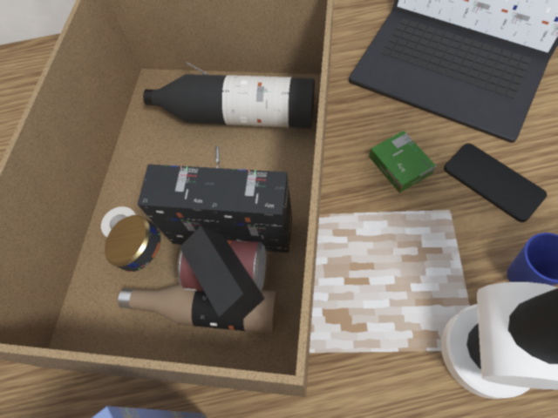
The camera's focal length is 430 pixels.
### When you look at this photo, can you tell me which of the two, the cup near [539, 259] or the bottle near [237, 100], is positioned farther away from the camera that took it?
bottle

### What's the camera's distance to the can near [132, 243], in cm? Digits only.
63.8

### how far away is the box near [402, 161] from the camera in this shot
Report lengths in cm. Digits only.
71.9

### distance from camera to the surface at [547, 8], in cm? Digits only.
77.9

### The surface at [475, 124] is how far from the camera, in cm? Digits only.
76.0

